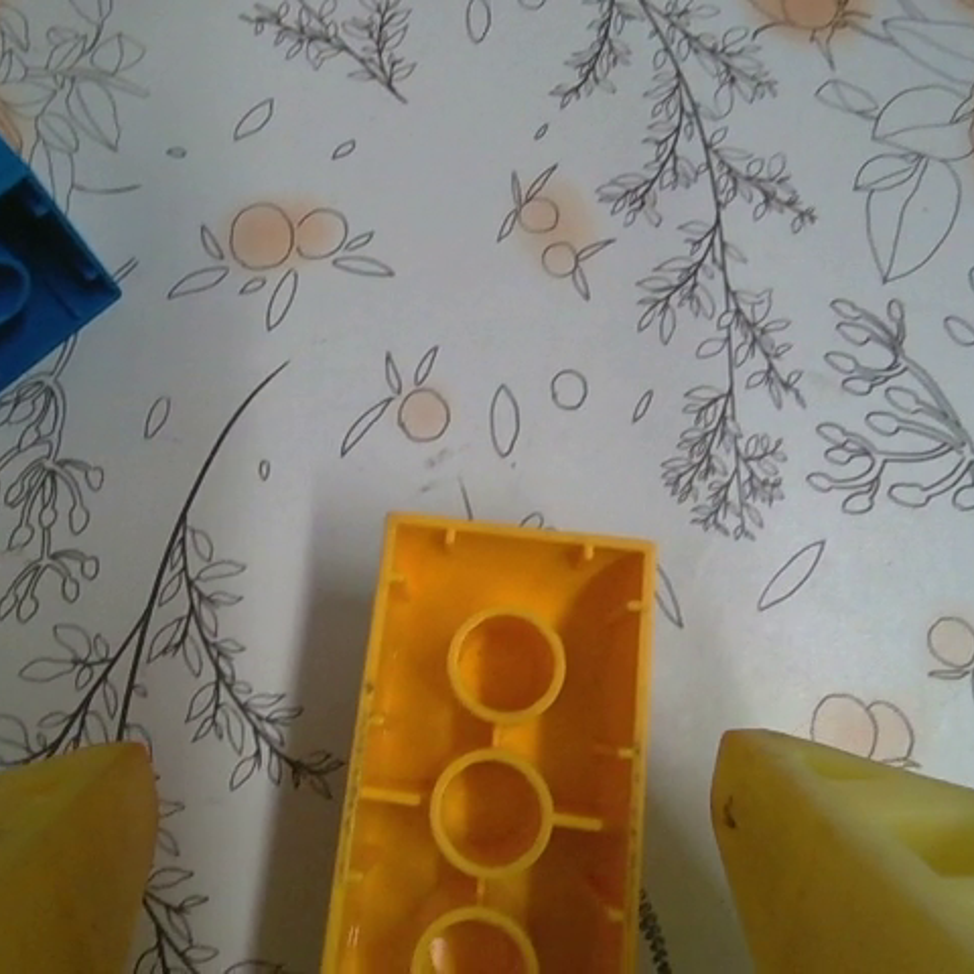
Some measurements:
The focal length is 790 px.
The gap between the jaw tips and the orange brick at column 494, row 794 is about 0.008m.
